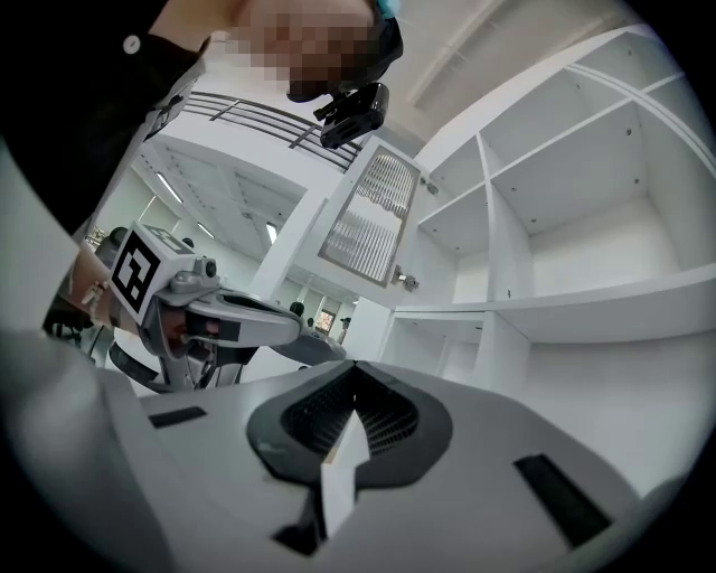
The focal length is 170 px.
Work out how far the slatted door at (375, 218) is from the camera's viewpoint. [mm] 510 mm
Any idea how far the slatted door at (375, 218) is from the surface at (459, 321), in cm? 37.7 cm
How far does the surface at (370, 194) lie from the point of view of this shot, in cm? 52.3 cm
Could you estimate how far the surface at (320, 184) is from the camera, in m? 1.753 m
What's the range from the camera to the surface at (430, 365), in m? 0.477 m
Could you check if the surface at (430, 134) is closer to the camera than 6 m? Yes
